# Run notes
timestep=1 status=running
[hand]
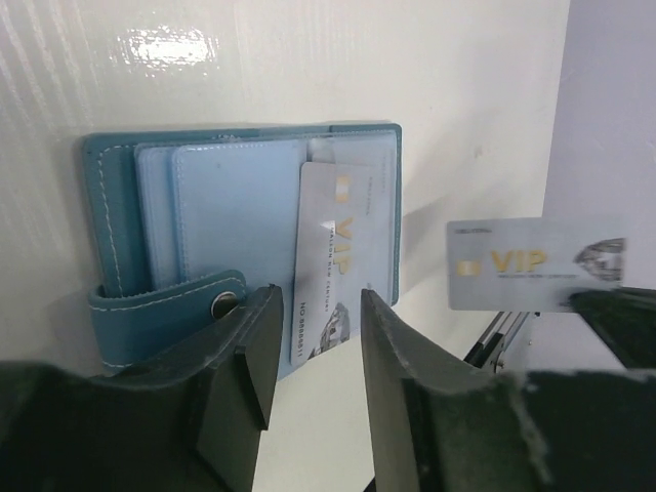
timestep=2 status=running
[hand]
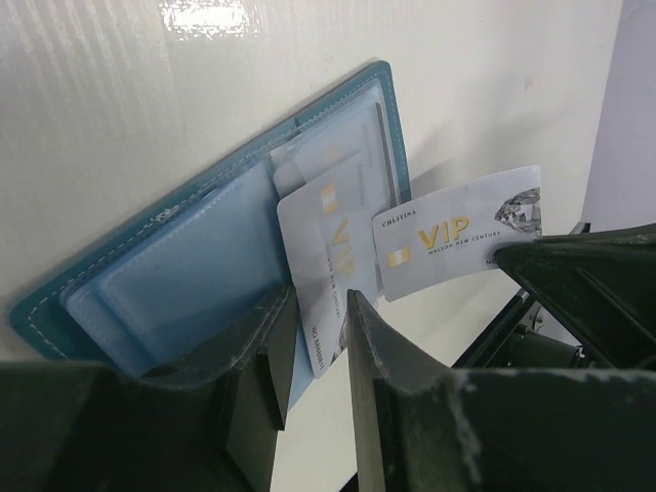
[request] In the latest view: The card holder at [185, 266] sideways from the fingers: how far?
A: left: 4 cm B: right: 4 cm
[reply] A: left: 4 cm
